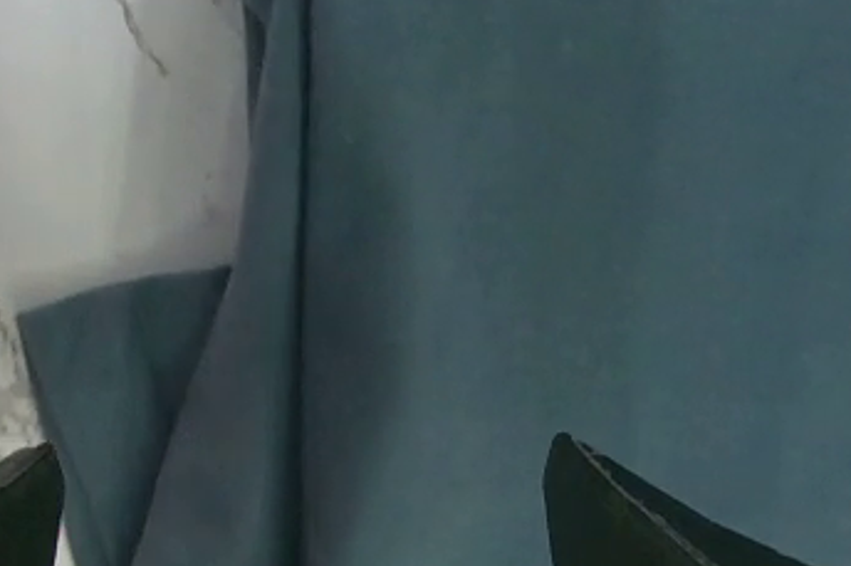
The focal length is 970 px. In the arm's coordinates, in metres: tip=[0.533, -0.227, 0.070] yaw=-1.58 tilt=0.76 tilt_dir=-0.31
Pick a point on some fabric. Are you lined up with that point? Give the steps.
Fabric: pixel (676, 156)
Where the gripper would land if it went straight down: (265, 432)
Gap right in the picture ≈ 0.077 m
Gap up in the picture ≈ 0.048 m
Picture right, in the arm's axes = (cos(yaw), sin(yaw)) = (cos(-1.58), sin(-1.58)) = (-0.009, -1.000)
Picture up, in the arm's axes = (-sin(yaw), cos(yaw)) = (1.000, -0.009)
Move = gap right × picture right + gap up × picture up = 0.077 × (-0.009, -1.000) + 0.048 × (1.000, -0.009) = (0.047, -0.077) m
Target = tip + move = (0.533, -0.227) + (0.047, -0.077) = (0.580, -0.304) m
Distance to move = √(0.047² + (-0.077)²) = 0.090 m
Lined up (within 0.02 m)? 0.090 ≥ 0.02, so no
